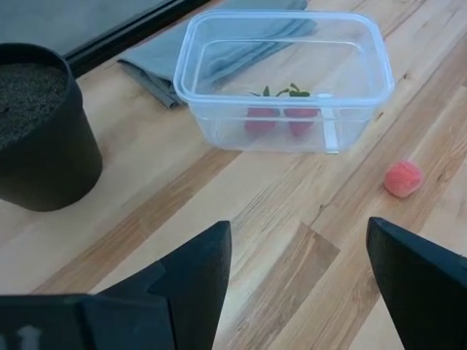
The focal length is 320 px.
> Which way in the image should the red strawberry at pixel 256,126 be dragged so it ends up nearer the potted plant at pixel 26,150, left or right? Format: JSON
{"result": "left"}
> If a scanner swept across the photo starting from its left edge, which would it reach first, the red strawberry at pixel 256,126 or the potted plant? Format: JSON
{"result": "the potted plant"}
